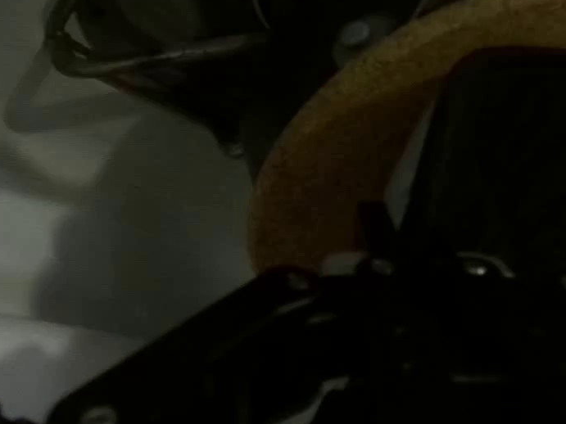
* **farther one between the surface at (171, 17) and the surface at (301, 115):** The surface at (171, 17).
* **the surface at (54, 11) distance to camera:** 0.273 m.
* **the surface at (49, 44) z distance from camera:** 0.284 m.
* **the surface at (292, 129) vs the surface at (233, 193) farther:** The surface at (233, 193).
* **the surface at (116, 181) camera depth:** 0.355 m.
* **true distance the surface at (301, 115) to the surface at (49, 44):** 0.157 m.
